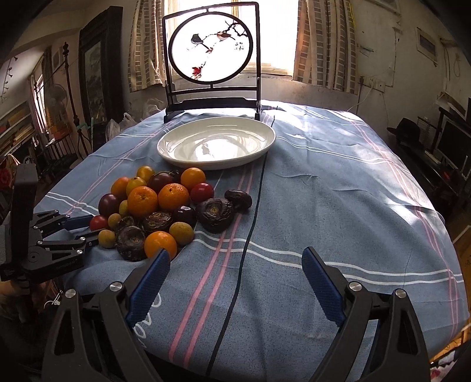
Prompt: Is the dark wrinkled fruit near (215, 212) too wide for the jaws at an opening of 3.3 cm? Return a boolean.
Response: True

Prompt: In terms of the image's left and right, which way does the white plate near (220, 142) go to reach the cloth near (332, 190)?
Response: right

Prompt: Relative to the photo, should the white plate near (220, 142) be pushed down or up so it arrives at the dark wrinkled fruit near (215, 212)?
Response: down

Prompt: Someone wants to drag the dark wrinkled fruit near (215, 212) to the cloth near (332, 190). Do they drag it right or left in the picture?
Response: right

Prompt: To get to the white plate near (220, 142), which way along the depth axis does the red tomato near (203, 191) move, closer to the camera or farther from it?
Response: farther

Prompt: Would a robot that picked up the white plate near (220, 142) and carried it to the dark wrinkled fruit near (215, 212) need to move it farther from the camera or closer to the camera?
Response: closer

